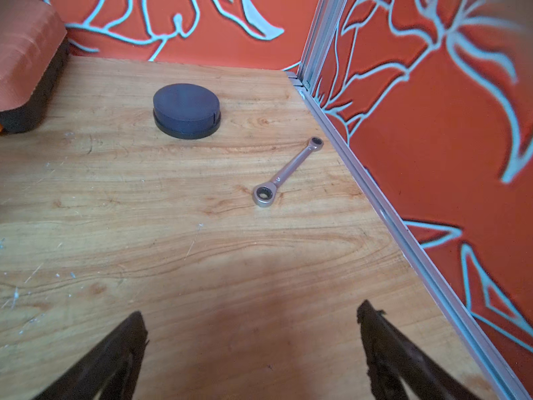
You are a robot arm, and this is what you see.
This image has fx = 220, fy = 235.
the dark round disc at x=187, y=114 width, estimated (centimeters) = 7.6
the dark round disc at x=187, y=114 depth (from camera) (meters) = 0.262
